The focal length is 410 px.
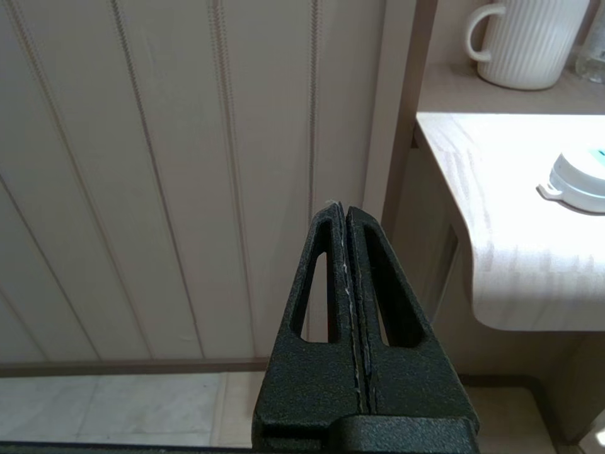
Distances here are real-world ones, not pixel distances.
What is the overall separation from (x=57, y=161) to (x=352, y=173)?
0.450 m

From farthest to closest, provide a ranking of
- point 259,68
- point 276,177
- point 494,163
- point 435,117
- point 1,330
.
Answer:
point 1,330 → point 276,177 → point 259,68 → point 435,117 → point 494,163

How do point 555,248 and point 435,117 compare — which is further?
point 435,117

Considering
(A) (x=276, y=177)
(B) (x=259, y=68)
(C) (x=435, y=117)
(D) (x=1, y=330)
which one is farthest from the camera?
(D) (x=1, y=330)

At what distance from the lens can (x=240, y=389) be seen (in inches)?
36.84

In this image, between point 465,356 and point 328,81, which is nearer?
point 328,81

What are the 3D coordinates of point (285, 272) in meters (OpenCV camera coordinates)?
(-0.032, 0.086, 0.782)

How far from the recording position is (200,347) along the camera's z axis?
91.9 centimetres

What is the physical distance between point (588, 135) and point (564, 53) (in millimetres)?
121

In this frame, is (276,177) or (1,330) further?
(1,330)

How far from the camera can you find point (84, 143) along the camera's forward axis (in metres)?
0.611

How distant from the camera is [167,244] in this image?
729 millimetres

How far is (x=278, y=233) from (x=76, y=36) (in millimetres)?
400

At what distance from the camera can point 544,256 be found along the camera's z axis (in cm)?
25.7

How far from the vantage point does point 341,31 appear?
20.39 inches

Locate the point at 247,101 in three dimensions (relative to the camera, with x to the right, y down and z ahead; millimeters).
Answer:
(-74, -172, 570)

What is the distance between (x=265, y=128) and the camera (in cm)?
59.6

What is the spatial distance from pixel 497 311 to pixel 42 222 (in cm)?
71.9

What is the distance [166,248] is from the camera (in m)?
0.735

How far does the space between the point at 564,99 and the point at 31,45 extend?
2.079 ft

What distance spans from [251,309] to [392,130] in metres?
0.540

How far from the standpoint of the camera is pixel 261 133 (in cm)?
60.0

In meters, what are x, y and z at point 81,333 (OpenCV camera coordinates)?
(-0.474, 0.229, 0.888)
